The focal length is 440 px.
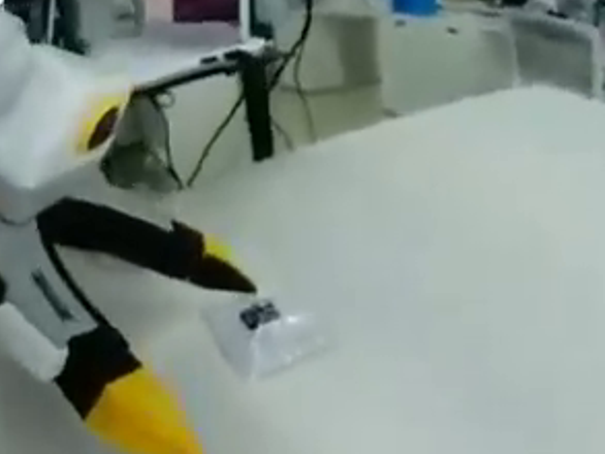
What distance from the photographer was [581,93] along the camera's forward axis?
1442 mm

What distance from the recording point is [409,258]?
31.1cm

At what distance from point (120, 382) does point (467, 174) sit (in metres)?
0.394

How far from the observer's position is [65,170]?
164 mm

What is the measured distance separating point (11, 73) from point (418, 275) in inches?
10.43

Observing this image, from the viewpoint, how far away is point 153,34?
1.931ft

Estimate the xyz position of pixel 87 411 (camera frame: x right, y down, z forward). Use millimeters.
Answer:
(-77, 65, 134)

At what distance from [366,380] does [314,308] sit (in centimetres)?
6.6

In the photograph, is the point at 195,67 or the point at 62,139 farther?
the point at 195,67

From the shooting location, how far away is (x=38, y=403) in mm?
210

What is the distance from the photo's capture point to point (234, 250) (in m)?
0.336

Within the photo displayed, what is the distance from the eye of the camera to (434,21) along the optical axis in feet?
7.418

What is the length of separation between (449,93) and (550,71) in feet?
2.820

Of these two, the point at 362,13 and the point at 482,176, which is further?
the point at 362,13

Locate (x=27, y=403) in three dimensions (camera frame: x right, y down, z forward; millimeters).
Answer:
(-166, 102, 211)

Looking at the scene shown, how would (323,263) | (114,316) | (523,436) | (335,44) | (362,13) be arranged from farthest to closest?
(335,44) → (362,13) → (323,263) → (114,316) → (523,436)

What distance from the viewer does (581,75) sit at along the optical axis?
1.409 metres

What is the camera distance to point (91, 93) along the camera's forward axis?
15.5 centimetres

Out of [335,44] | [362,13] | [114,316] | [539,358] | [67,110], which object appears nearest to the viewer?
[67,110]

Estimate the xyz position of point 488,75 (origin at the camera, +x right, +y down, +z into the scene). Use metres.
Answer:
(0.983, -0.829, 2.085)

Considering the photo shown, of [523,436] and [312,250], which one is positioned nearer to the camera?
[523,436]

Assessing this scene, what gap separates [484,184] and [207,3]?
1.136ft

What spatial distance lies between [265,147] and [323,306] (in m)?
0.414
